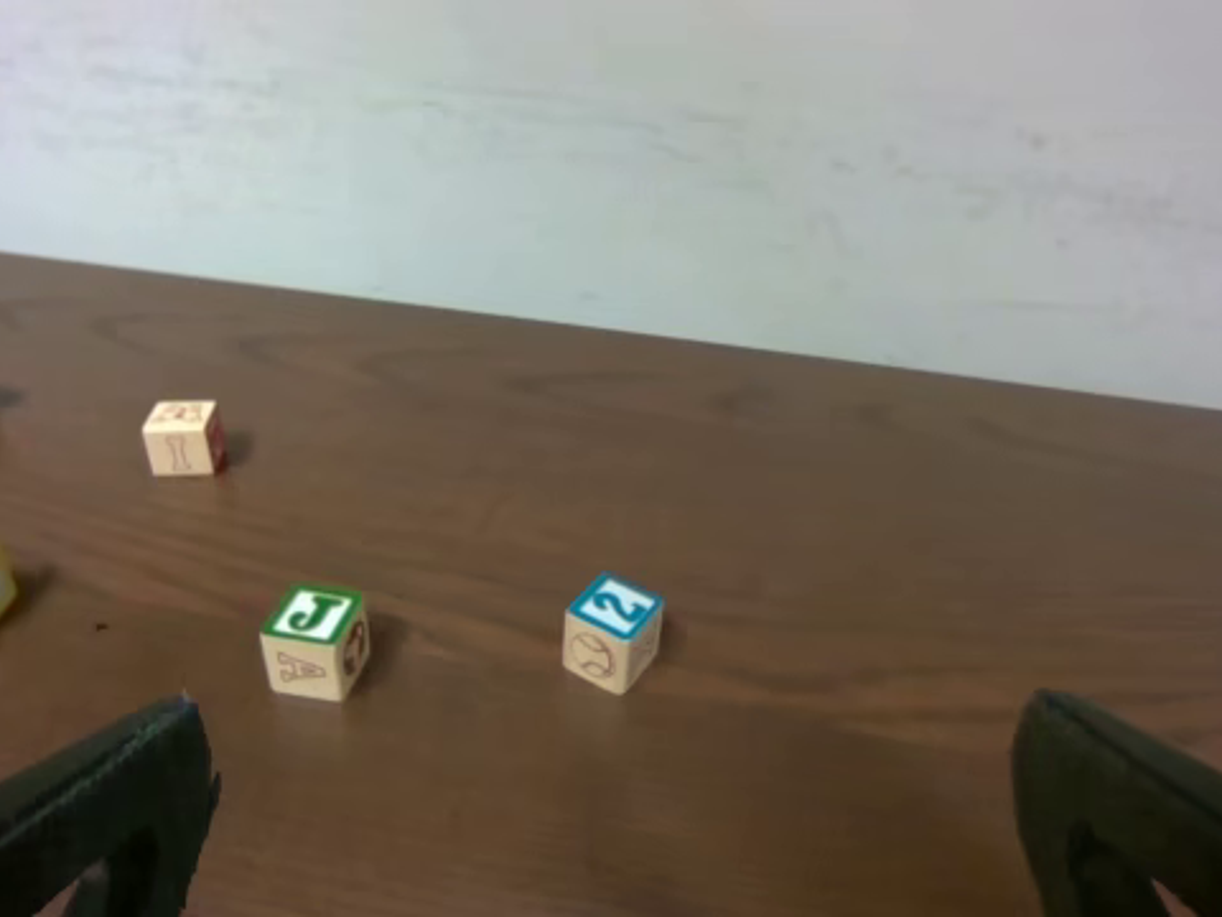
> If you widened the canvas to add room next to the blue block at <614, 622> on the side away from the green block at <316, 645>, which edge would you extend, left or right?
right
> Which way, right or left in the camera's view, would the green block at <316, 645> move if kicked on the side turned away from the blue block at <614, 622>?
right
